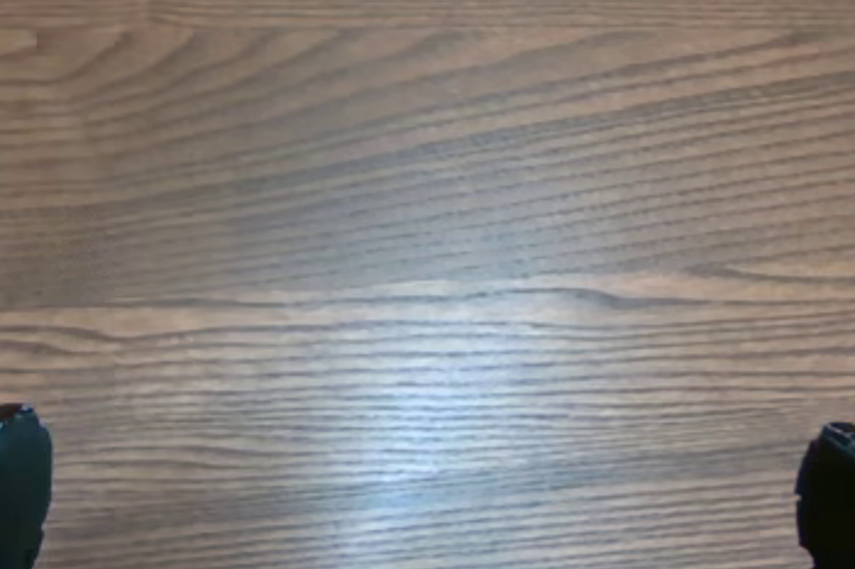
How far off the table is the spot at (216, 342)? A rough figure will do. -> 0 inches
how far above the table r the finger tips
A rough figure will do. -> 8 inches
